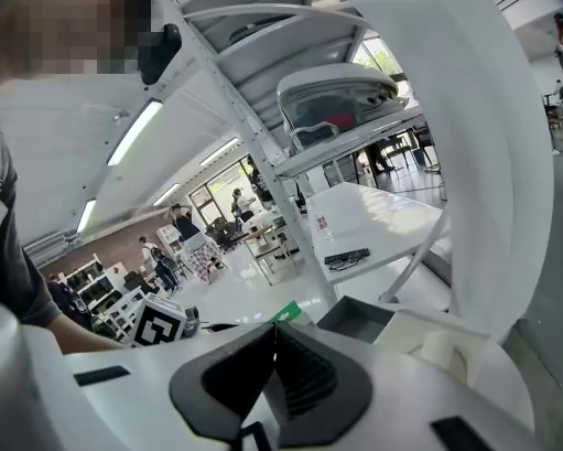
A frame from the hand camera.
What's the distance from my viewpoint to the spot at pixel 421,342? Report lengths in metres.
Approx. 0.14 m
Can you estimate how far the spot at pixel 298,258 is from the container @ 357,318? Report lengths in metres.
Approx. 2.10 m
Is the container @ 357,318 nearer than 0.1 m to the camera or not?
Nope
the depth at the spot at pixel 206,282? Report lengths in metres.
Approx. 3.19 m
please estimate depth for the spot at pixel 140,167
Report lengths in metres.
Approx. 2.80 m
